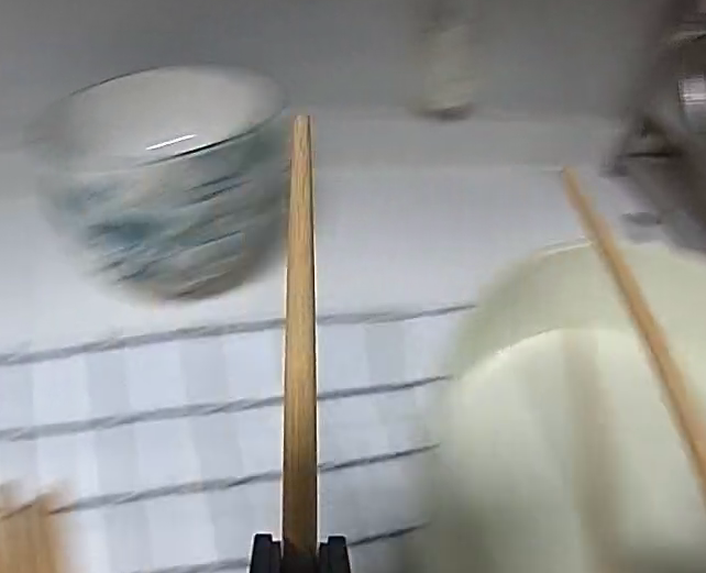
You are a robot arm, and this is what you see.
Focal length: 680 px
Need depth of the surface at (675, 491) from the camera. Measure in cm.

30.1cm.

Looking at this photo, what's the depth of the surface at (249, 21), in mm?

394mm.

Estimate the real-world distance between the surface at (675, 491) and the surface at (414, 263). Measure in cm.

20.8cm.

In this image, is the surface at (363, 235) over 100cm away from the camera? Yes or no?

No.

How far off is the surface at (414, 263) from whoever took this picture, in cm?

42.3cm.

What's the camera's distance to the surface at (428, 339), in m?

0.356m.

